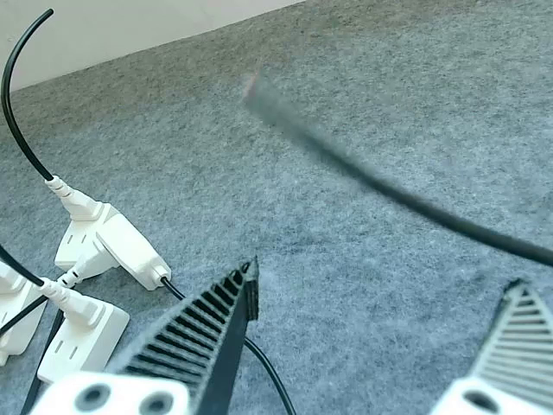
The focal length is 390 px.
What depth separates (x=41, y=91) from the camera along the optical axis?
0.452 meters

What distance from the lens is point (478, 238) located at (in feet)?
0.667

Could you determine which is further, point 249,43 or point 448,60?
point 249,43

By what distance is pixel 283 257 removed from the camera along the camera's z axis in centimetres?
22.9

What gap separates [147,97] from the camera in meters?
0.378

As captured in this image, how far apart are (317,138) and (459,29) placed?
0.486 feet

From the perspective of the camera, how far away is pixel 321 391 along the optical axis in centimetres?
18.2

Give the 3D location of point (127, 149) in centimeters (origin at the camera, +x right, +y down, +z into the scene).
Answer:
(-12.8, -5.2, 33.8)

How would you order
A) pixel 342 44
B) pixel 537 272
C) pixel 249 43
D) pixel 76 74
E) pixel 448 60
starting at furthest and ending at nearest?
pixel 76 74 > pixel 249 43 > pixel 342 44 > pixel 448 60 > pixel 537 272

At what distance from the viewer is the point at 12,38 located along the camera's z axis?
434 mm

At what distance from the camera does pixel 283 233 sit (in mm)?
239

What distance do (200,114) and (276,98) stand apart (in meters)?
0.068

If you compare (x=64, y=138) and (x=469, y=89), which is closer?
(x=469, y=89)

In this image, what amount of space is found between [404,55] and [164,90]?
21.9cm

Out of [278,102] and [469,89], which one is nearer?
[469,89]

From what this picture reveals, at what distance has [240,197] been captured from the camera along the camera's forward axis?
26.7cm

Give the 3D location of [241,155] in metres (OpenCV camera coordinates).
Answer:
(-0.026, -0.041, 0.292)

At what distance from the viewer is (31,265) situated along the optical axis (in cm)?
28.5

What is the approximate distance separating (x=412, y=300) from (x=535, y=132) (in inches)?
5.13

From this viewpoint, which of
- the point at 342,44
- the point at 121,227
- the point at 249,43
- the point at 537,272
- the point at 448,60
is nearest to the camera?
the point at 537,272

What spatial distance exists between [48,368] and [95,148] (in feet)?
0.668

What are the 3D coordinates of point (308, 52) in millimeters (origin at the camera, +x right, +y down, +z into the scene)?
(29, -140, 347)

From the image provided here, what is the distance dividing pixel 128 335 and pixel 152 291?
28mm
